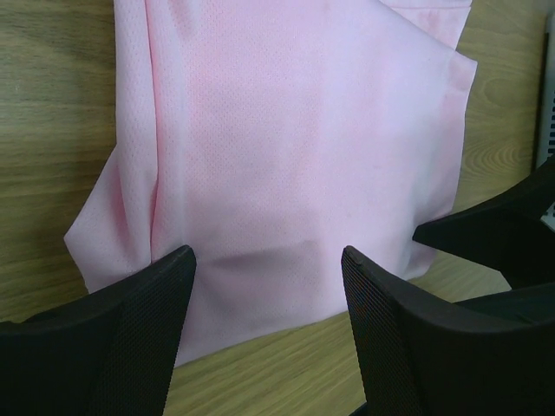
Question: How far back from the lens is the pink t-shirt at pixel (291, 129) in cm?
Answer: From where the picture was taken, the pink t-shirt is about 16.5 cm away.

Question: Is the pink t-shirt on the gripper's right or left side?
Answer: To reach the pink t-shirt, the hand has to go right.

